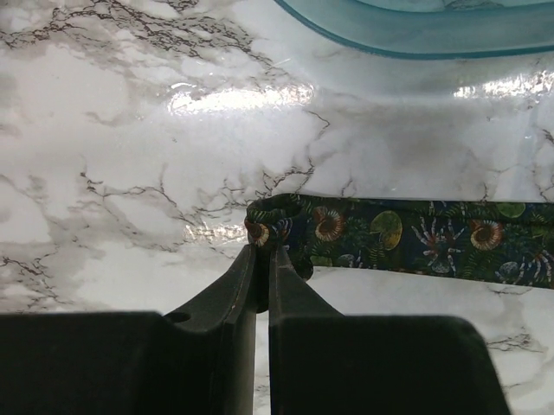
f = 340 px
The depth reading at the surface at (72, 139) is 8.4 in.
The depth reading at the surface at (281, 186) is 8.1 in.
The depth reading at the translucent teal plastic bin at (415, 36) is 7.1 in.
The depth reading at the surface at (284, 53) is 7.4 in.
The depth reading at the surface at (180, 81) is 7.8 in.
